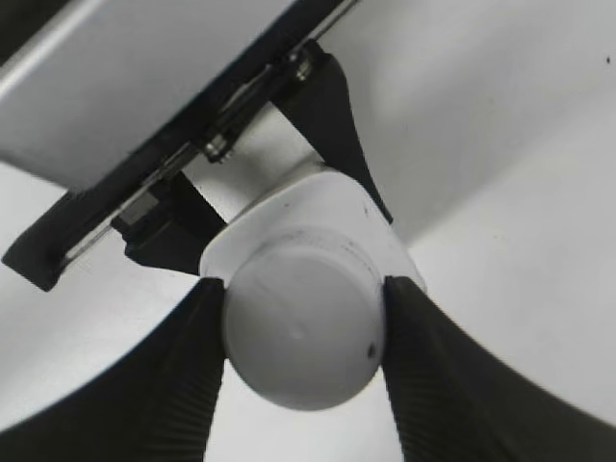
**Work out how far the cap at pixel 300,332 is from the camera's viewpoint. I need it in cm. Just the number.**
10.2

